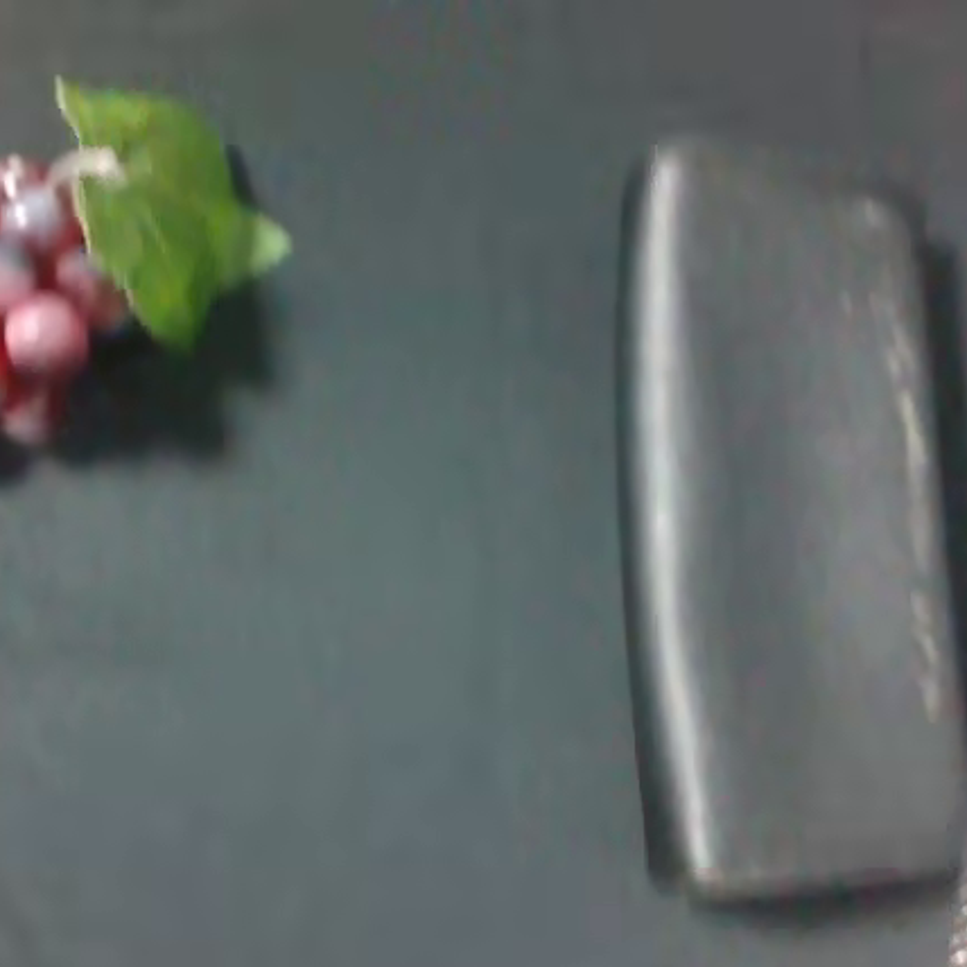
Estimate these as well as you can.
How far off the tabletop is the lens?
14 inches
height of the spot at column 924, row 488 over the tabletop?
1 inch
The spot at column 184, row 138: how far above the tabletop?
1 inch
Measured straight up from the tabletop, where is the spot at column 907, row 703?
1 inch
